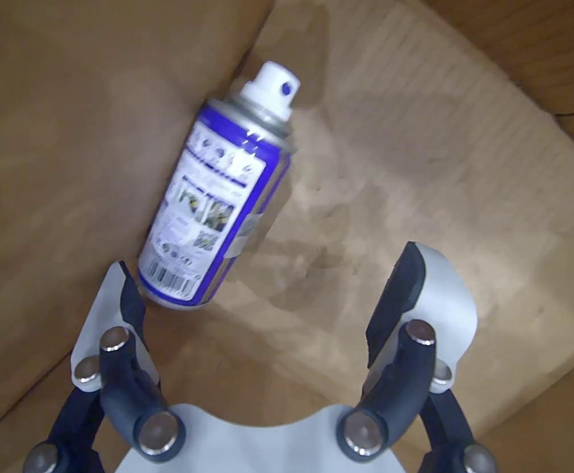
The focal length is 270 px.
[request] Depth estimate for point (401, 387), please.
[reply] 6.9 cm.
[request] Measured from the camera, is point (531, 271) farther than point (409, 358)? Return a boolean.
[reply] True
[request] Can you tell me whether point (53, 446) or point (544, 234) is closer to the camera?
[reply] Point (53, 446).
[request] Find the distance between point (401, 387) and point (53, 446).
[reply] 9.0 cm.
